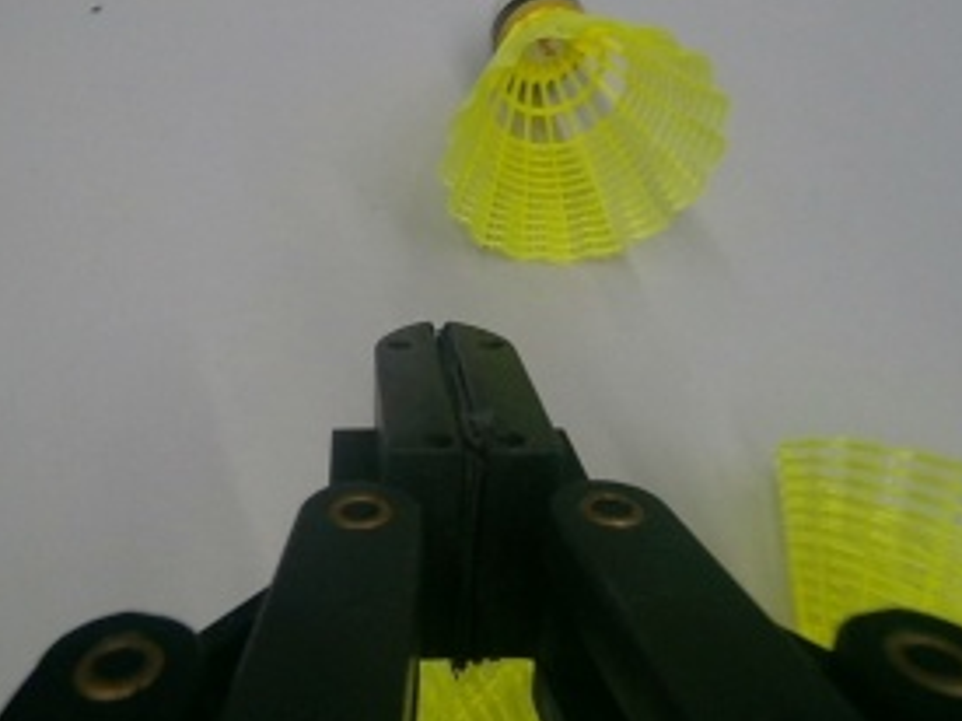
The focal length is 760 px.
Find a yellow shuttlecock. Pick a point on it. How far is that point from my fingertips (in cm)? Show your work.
Where the fingertips would meet: at (432, 380), depth ≈ 11.2 cm
Yellow shuttlecock: at (589, 127), depth ≈ 21.0 cm
Ahead = object depth − fingertip depth = 21.0 − 11.2 = 9.8 cm
Right of the fingertips ≈ 5.1 cm
Down from the fingertips ≈ -6.4 cm
Total distance = √(ahead² + right² + down²) = √(9.8² + 5.1² + (-6.4)²) = 12.8 cm
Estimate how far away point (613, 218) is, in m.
0.202
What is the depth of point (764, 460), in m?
0.183
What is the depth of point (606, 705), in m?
0.065
